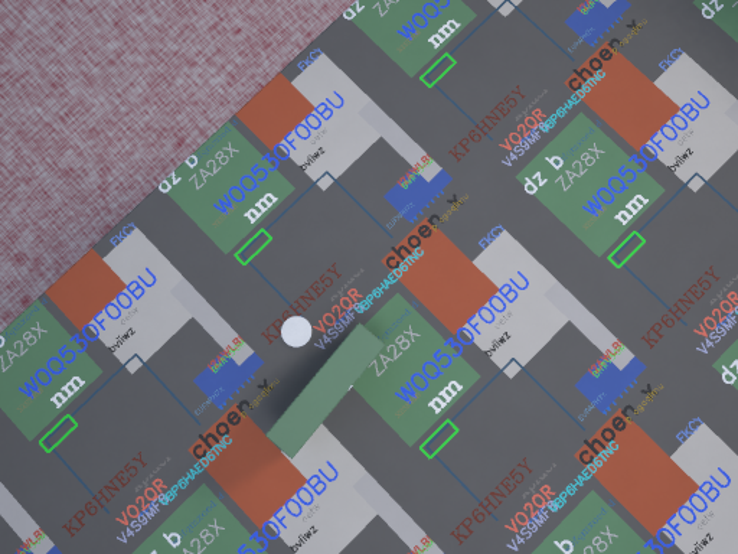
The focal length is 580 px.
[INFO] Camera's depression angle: 84°
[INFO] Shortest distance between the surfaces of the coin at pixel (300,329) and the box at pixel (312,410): 24 millimetres
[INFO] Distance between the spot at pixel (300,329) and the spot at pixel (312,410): 83 millimetres
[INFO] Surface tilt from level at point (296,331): 0°
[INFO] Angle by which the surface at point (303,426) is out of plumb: 90°
